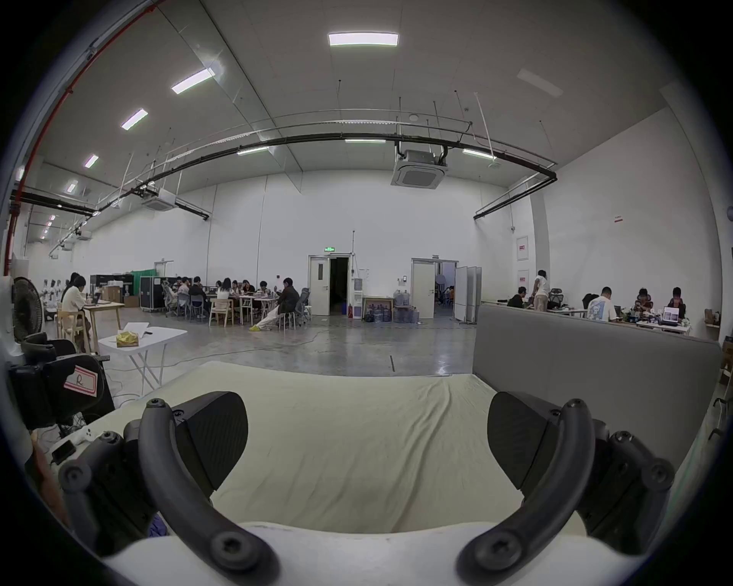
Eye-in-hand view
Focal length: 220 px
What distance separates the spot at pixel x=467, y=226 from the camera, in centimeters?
Approximately 736.6 centimeters.
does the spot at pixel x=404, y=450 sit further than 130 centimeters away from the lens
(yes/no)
no
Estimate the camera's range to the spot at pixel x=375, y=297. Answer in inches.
It's about 278.0 inches away.
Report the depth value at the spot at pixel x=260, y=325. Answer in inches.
About 186.5 inches from the camera.
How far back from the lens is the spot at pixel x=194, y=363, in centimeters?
It's roughly 228.1 centimeters from the lens.
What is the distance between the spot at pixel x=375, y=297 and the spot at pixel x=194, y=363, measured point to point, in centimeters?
The distance is about 554.6 centimeters.
